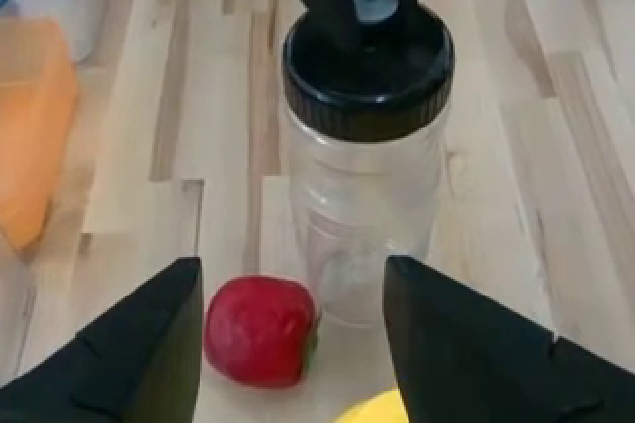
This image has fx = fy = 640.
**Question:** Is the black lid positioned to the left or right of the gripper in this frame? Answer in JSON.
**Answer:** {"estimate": "right"}

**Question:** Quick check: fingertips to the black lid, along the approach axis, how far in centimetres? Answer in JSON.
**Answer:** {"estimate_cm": 13.0}

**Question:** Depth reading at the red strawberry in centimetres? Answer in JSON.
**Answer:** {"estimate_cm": 35.0}

